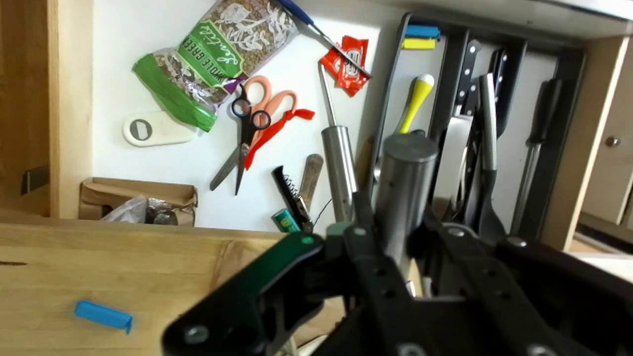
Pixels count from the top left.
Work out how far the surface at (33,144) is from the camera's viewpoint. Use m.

I'd estimate 1.179m.

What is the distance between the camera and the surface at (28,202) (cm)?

47.1cm, roughly.

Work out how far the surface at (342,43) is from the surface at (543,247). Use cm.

Best guess: 50.0cm.

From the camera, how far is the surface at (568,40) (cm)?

The surface at (568,40) sits about 59.6cm away.

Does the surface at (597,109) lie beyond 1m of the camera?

no

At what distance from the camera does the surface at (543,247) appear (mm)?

I'd say 118mm.

